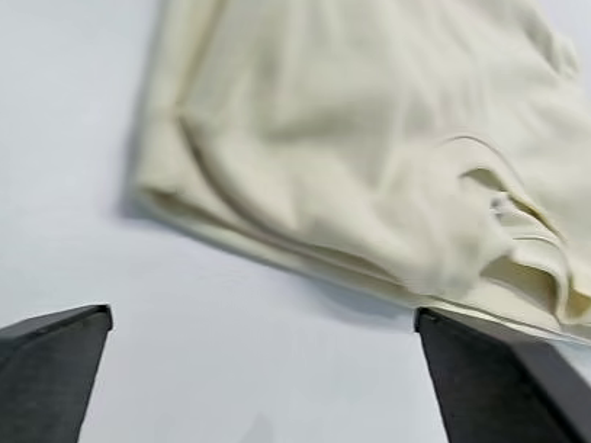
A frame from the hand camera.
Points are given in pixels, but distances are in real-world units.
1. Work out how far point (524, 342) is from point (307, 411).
roughly 8.8 centimeters
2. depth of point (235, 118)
Maybe 14.1 centimeters.
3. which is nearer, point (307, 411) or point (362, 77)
Point (307, 411) is in front.
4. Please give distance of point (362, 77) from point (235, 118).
5.8 centimeters or so.
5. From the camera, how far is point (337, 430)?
Close to 14.4 centimeters.
